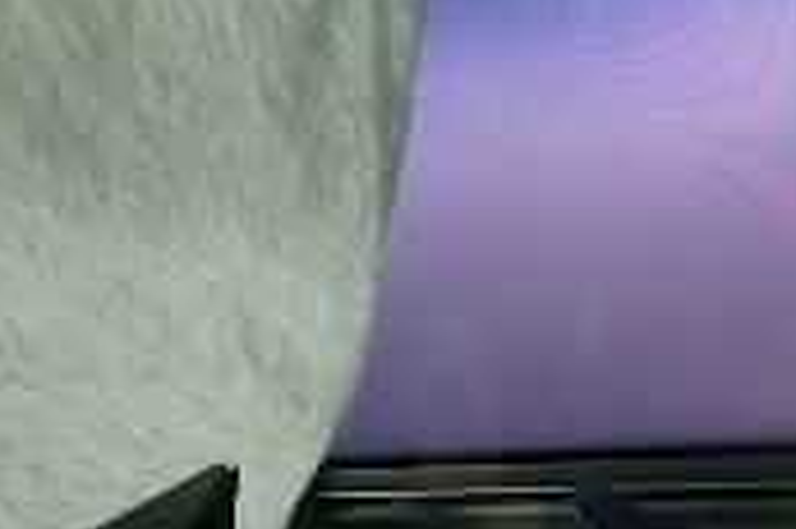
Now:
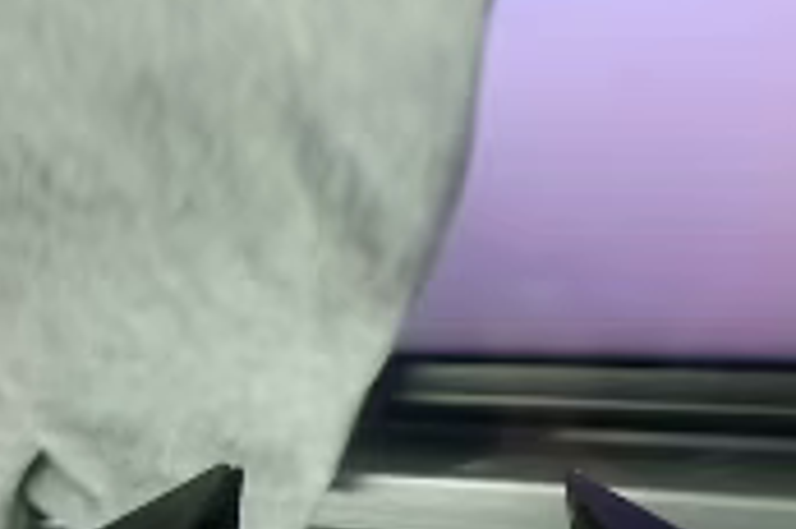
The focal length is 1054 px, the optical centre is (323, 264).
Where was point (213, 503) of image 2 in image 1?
on the gripper
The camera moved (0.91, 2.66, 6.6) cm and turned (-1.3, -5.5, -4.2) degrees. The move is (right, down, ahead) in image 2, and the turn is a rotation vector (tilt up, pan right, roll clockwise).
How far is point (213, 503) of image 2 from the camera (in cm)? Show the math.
In image 1: it moves with the camera, so can't triangulate
Depth ≈ 14.9 cm
